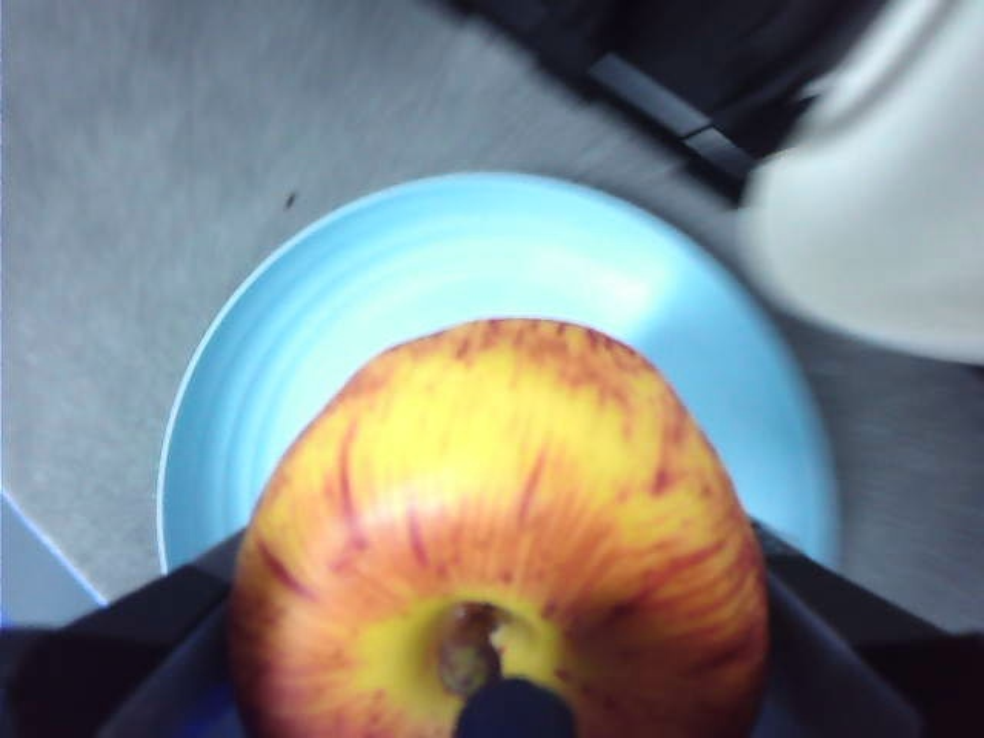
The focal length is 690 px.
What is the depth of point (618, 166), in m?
0.239
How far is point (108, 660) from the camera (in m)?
0.071
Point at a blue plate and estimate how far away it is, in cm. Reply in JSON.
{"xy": [492, 279], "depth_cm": 23.4}
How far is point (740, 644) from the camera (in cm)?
8.2
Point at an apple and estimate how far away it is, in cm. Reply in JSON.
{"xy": [501, 540], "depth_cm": 7.5}
